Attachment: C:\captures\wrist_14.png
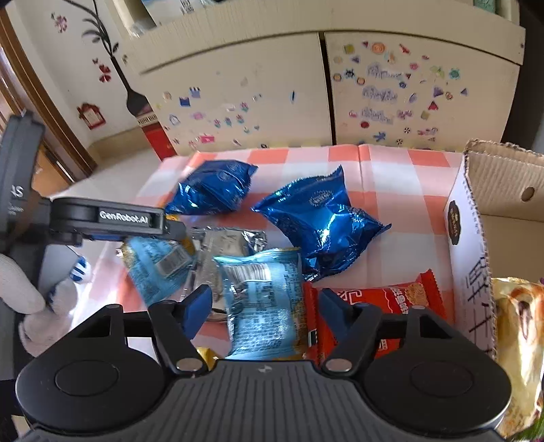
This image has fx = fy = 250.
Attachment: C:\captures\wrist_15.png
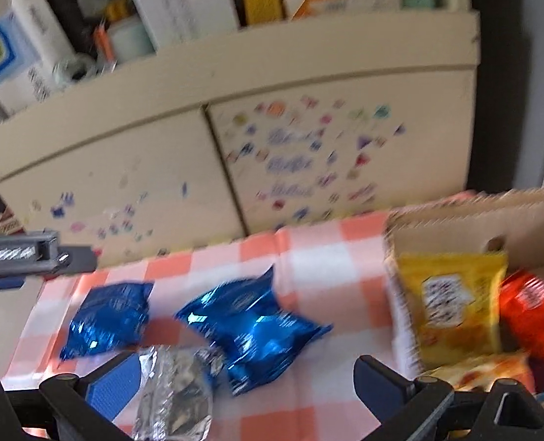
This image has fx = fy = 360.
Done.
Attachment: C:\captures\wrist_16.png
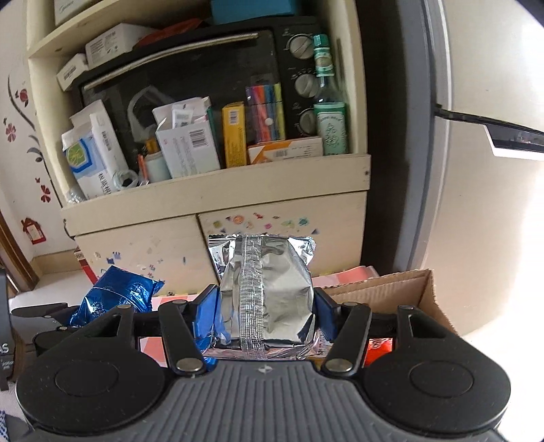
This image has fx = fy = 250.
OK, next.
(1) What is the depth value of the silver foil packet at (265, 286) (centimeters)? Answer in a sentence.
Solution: The silver foil packet at (265, 286) has a depth from the camera of 12 cm.
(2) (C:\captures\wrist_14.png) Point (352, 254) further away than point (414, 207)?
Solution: Nope
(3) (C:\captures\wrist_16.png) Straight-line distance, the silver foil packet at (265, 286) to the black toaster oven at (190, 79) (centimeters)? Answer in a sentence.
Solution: The distance separating the silver foil packet at (265, 286) and the black toaster oven at (190, 79) is roughly 38 cm.
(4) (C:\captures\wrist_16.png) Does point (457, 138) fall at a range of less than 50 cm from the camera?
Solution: Yep
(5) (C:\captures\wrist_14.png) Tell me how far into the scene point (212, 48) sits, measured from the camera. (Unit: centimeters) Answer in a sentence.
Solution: Looking through the camera, point (212, 48) is about 24 cm away.
